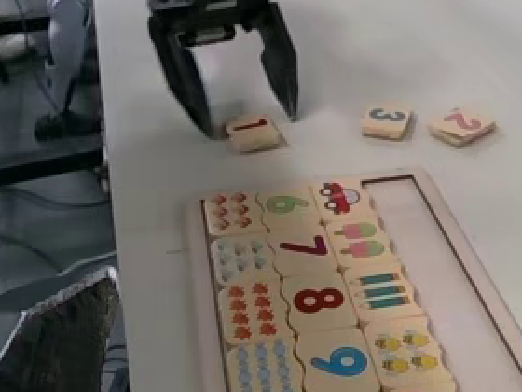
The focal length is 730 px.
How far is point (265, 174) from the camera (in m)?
0.40
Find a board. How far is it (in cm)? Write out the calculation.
Pixel: (360, 333)
Edge pixels: (202, 374), (514, 319)
Span in the image = sqrt((514 - 202)^2 + (374 - 319)^2) = 317 px
Actual span ≈ 12.9 cm
Depth = focal length * actual span / span in the image = 730 * 12.9 / 317 = 29.7 cm
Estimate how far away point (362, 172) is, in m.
0.39
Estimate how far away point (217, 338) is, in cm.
29.6
